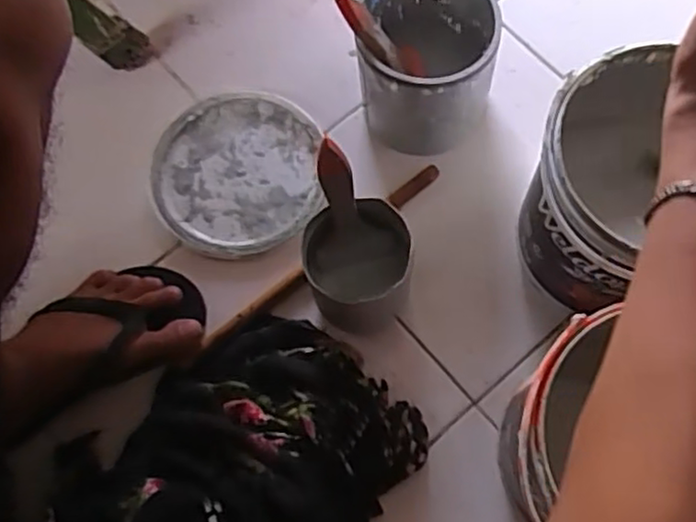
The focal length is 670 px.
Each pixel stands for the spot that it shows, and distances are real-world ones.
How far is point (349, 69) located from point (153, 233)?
0.263 meters

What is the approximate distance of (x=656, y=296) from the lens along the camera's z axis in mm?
284

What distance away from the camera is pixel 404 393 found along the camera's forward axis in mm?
609

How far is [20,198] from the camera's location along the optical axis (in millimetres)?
362

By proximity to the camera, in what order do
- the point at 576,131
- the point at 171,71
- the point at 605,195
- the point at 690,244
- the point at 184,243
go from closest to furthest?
the point at 690,244 < the point at 605,195 < the point at 576,131 < the point at 184,243 < the point at 171,71

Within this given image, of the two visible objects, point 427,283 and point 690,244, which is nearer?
point 690,244

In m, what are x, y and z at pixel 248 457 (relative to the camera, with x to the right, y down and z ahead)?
(-0.080, 0.159, 0.553)

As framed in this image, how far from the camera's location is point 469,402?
59.8cm

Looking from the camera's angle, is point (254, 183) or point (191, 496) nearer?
point (191, 496)

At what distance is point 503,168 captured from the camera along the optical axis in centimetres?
66.7

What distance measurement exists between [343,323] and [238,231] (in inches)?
5.48

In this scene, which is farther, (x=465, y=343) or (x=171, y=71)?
(x=171, y=71)

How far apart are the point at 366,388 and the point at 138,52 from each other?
1.365 ft

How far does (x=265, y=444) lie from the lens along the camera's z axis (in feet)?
1.831

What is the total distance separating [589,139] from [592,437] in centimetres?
36.9

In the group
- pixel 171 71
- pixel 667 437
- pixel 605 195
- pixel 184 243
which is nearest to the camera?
pixel 667 437

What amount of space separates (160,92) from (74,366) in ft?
0.962

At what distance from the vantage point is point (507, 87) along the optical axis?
69.6 cm

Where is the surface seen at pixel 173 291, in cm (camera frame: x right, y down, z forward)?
(-15.8, 2.8, 62.4)

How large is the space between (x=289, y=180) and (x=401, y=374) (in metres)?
0.221

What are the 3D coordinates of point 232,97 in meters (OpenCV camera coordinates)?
(-0.118, -0.167, 0.700)

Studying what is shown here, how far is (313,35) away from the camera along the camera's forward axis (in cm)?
72.6

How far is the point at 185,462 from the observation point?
0.564 meters
